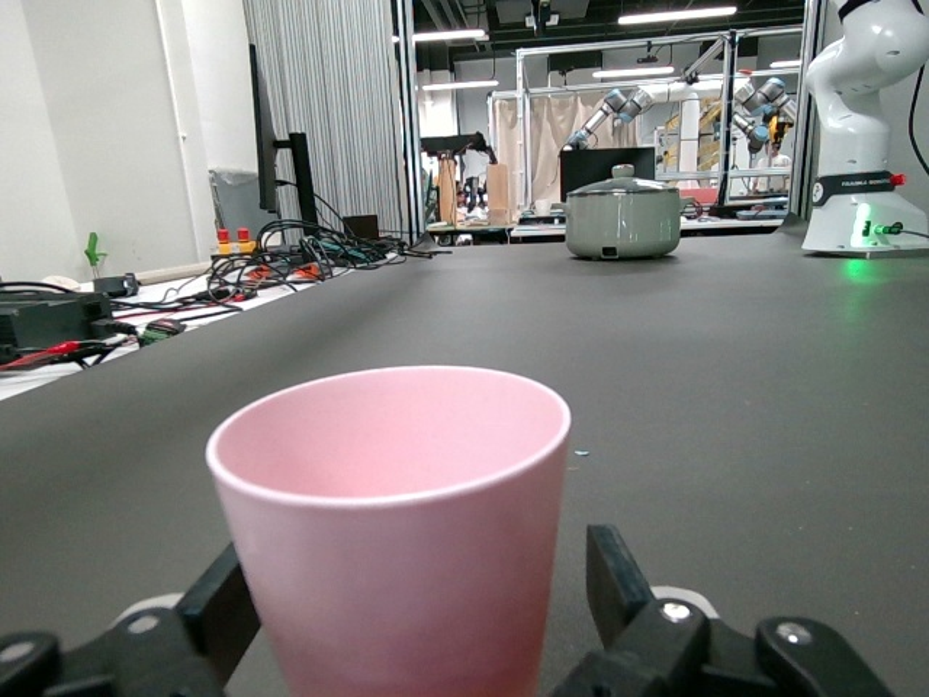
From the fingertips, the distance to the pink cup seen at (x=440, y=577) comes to 0.076 metres.
